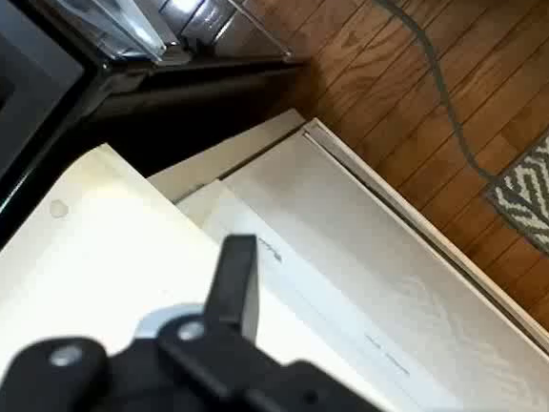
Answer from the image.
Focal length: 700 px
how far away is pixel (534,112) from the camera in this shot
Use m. 1.27 m
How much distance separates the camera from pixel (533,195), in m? 1.31 m
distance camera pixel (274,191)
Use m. 0.78 m
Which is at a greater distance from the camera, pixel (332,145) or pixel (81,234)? Pixel (332,145)
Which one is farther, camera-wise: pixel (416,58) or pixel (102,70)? Pixel (416,58)
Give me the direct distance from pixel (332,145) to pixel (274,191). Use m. 0.46 m
